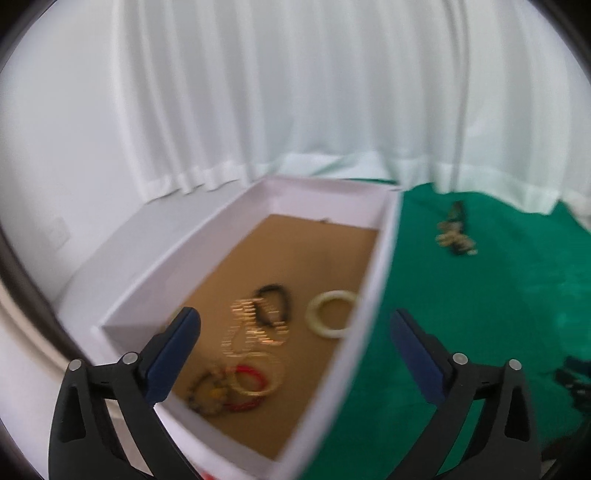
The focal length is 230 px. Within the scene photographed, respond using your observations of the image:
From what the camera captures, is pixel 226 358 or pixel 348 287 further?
pixel 348 287

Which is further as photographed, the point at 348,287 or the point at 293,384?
the point at 348,287

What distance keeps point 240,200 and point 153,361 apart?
423 mm

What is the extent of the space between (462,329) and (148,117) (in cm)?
108.9

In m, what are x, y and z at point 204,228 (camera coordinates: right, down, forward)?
(-0.159, -0.023, 0.390)

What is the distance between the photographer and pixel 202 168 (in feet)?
2.50

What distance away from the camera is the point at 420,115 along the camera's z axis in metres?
0.46

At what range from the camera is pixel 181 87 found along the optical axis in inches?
22.76

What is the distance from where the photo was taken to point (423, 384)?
2.55 inches

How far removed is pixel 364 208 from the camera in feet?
1.46

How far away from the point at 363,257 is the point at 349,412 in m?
0.27

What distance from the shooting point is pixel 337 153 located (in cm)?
62.4

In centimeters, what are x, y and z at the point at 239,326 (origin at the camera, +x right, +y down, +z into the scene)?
(-8.3, 13.3, 33.5)

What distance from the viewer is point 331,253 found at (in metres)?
0.43

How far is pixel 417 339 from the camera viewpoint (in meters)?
0.08

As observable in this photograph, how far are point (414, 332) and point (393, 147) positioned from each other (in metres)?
0.59

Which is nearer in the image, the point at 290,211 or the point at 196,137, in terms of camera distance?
the point at 290,211

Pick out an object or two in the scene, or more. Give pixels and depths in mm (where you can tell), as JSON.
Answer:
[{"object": "brown-and-yellow bead bracelet", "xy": [207, 395]}, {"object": "white box", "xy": [373, 295], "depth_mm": 235}, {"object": "red bead bracelet", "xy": [246, 388]}, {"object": "gold-toned bead strand", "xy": [248, 330]}]
